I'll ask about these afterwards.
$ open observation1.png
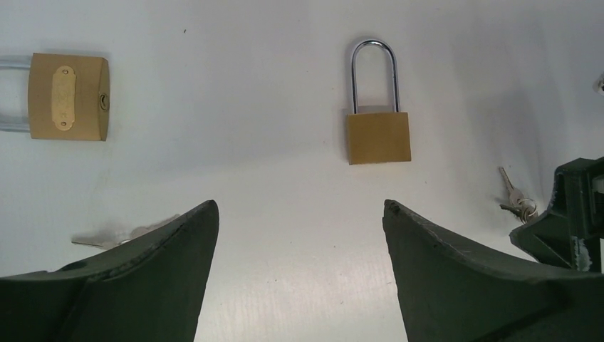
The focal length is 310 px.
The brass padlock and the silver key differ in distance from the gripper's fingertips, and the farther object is the silver key.
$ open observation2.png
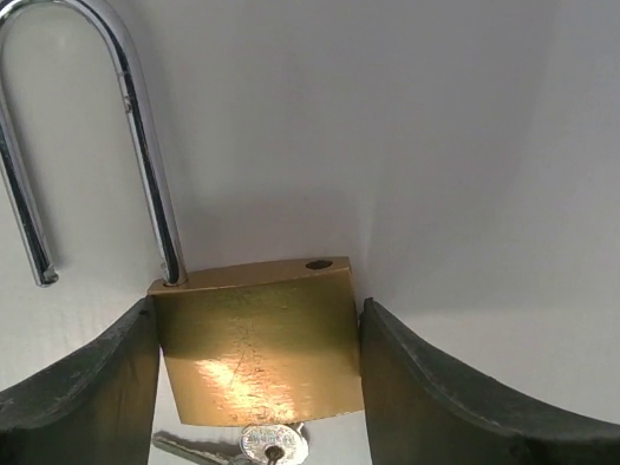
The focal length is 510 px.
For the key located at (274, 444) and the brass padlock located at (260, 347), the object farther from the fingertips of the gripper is the key.
